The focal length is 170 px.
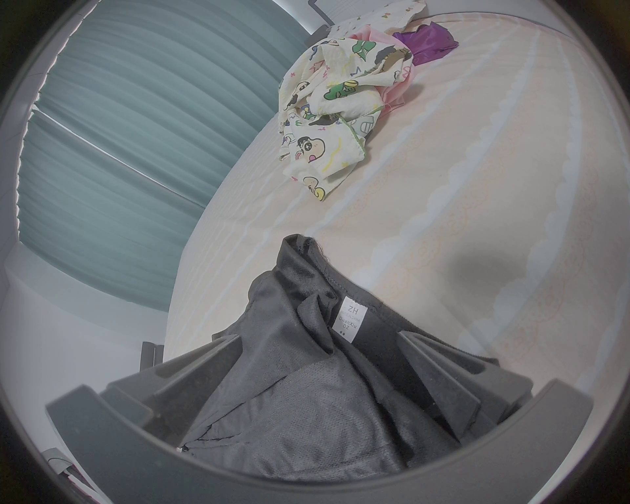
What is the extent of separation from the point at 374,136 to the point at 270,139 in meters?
0.499

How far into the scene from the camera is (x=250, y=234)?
285 millimetres

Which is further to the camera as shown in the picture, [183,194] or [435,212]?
[183,194]

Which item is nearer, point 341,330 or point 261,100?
point 341,330

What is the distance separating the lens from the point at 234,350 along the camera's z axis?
8.0 cm

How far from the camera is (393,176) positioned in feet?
0.449

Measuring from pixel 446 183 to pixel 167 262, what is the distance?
2224 mm

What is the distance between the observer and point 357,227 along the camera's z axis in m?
0.143

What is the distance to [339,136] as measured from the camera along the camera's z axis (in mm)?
158

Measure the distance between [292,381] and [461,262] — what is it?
0.146 meters

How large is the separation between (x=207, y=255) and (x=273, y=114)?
1.328 meters

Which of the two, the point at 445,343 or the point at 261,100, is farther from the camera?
the point at 261,100

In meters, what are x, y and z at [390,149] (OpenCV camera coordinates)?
(0.078, -0.106, 0.150)

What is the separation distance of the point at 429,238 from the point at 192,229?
184.8 centimetres

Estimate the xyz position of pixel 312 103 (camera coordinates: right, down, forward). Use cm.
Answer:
(-0.3, -20.4, 18.8)

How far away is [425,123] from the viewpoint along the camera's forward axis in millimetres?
131

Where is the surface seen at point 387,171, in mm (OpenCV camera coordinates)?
(68, -76, 143)

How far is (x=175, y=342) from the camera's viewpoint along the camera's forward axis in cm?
43.8

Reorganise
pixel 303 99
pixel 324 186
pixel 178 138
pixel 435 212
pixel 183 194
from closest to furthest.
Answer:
pixel 435 212
pixel 324 186
pixel 303 99
pixel 178 138
pixel 183 194

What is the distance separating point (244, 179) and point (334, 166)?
449mm

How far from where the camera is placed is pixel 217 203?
2.377 feet

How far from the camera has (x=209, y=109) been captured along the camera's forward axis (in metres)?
0.908

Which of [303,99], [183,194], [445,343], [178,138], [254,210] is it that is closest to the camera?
[445,343]
